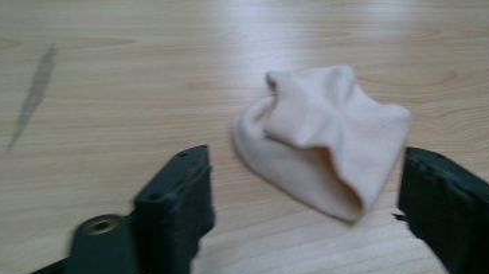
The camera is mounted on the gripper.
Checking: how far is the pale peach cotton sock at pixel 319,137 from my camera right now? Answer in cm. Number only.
15.9
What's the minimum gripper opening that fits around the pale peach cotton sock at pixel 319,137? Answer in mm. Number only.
85
